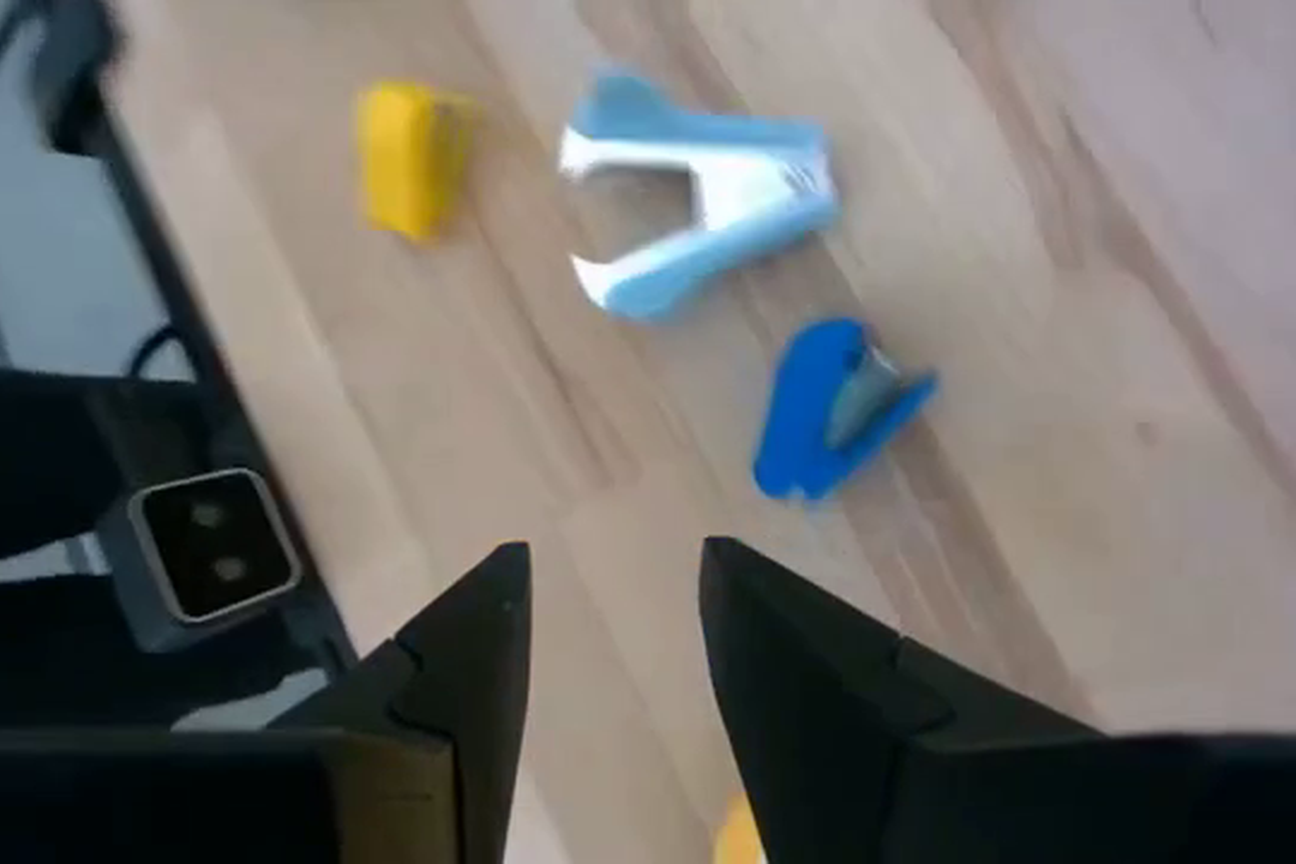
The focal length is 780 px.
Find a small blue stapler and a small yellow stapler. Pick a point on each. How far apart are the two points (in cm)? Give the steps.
Small blue stapler: pixel (848, 399), depth ~ 15.6 cm
Small yellow stapler: pixel (416, 121), depth ~ 19.3 cm
Offset in the image plane ~ 11.7 cm
Depth offset = 19.3 - 15.6 = 3.7 cm
Total distance = sqrt(offset in the image plane**2 + depth offset**2) = sqrt(11.7**2 + 3.7**2) = 12.3 cm
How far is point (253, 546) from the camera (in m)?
0.240
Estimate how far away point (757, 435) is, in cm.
18.2
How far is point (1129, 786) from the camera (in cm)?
3.8
